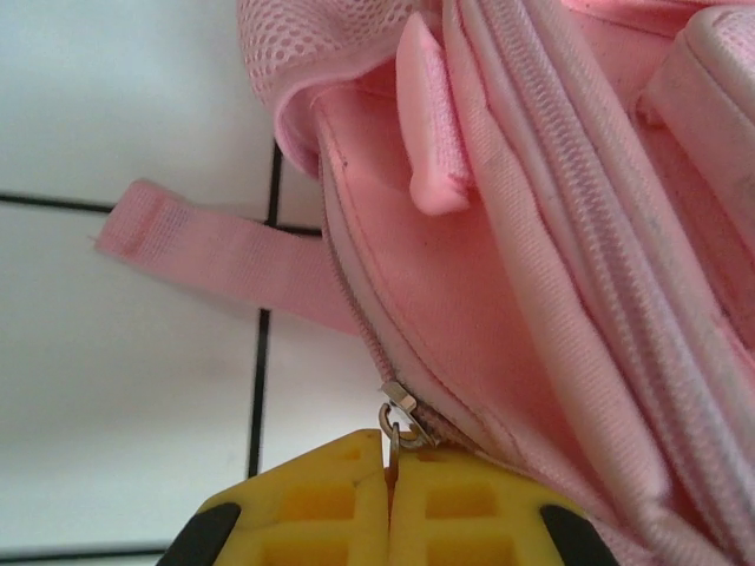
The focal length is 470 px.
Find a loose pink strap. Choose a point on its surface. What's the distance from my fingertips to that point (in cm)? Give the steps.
Where the fingertips would meet: pixel (382, 455), depth ≈ 9.4 cm
Loose pink strap: pixel (199, 254), depth ≈ 15.4 cm
Forward = object depth - fingertip depth = 15.4 - 9.4 = 6.0 cm
Right of the fingertips ≈ -5.9 cm
Down from the fingertips ≈ -4.5 cm
Straight-line distance = √(forward² + right² + down²) = √(6.0² + (-5.9)² + (-4.5)²) = 9.5 cm
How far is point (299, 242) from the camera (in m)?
0.163
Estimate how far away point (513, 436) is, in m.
0.072
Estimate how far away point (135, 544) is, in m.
0.129
